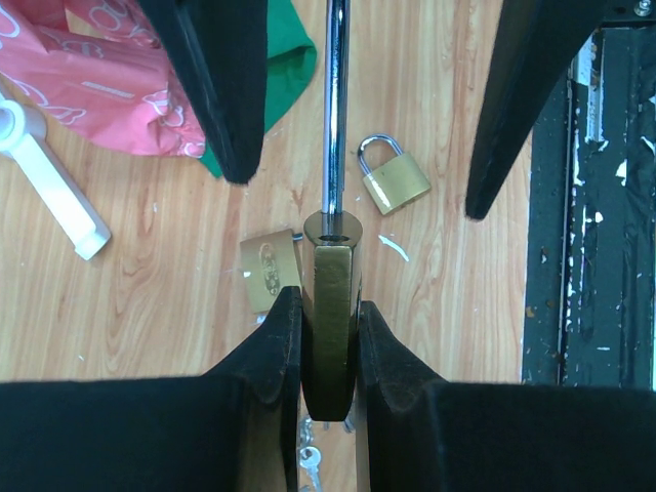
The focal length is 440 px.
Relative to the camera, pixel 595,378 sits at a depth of 33 centimeters.
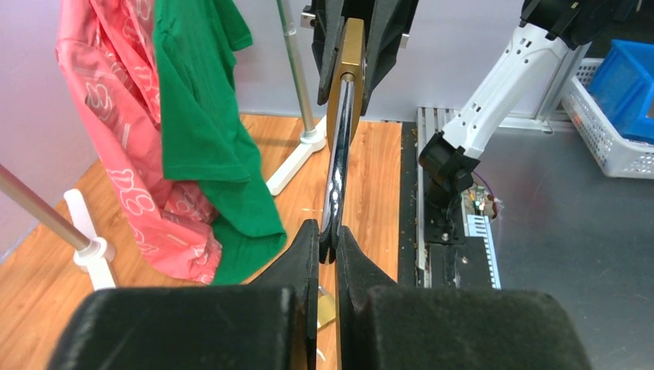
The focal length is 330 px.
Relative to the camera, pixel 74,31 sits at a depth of 33 centimeters.
